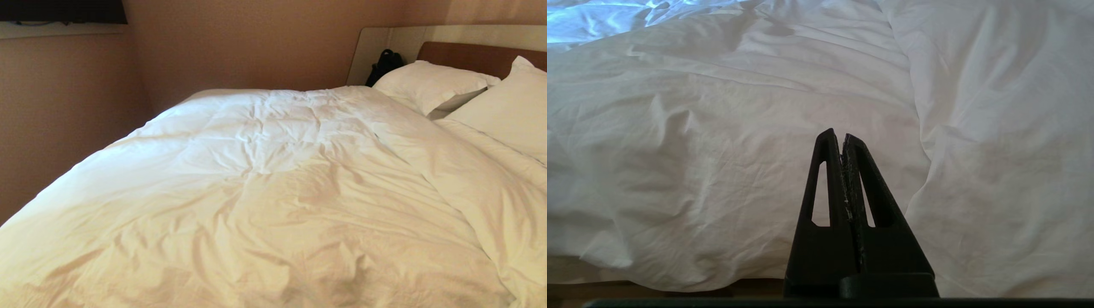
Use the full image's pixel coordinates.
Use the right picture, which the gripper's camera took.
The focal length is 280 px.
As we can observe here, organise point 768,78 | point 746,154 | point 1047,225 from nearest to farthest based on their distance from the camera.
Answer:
1. point 1047,225
2. point 746,154
3. point 768,78

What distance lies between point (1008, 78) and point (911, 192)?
0.17m

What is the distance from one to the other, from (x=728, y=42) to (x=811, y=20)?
0.668 feet

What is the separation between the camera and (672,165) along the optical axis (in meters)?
0.34

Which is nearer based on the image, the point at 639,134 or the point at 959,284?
the point at 959,284

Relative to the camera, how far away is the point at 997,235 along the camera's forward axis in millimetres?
251

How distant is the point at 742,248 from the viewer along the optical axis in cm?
33.3

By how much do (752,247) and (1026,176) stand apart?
0.30 metres

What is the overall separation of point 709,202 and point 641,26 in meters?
0.62

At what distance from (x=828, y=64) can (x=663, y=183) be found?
0.28 meters

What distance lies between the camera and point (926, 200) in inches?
10.53

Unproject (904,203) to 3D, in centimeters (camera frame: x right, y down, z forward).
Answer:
(9.5, 5.5, 30.8)

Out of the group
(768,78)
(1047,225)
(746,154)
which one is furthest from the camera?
(768,78)

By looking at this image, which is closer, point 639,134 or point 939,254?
point 939,254

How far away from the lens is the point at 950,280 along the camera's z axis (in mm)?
268

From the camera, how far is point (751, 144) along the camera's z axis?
0.33m

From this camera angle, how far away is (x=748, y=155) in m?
0.32

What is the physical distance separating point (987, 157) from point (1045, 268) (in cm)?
10.7

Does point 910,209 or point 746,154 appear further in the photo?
point 746,154

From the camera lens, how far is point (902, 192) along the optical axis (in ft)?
1.02

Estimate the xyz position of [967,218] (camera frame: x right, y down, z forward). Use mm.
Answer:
(139, 60, 259)

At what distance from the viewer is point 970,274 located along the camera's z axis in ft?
0.85

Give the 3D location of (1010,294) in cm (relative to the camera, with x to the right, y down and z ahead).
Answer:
(17.2, 12.6, 24.6)
